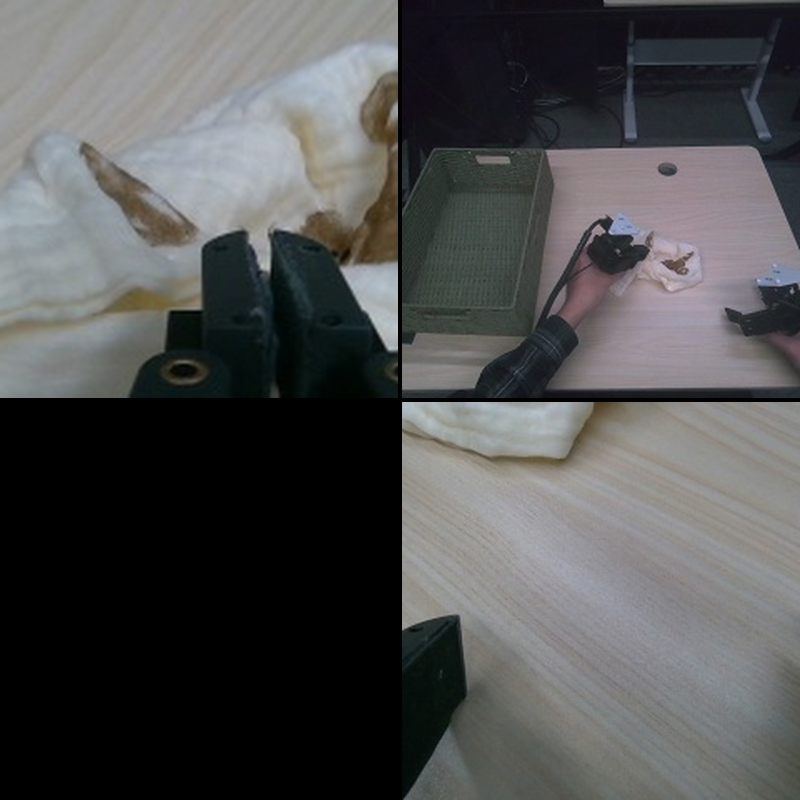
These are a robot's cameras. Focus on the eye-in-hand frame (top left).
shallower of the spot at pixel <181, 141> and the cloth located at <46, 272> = the cloth located at <46, 272>
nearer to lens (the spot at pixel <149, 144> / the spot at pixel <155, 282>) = the spot at pixel <155, 282>
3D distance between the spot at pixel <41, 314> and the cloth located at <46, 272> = 0.9 cm
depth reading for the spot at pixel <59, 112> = 20.2 cm
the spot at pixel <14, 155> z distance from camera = 18.9 cm
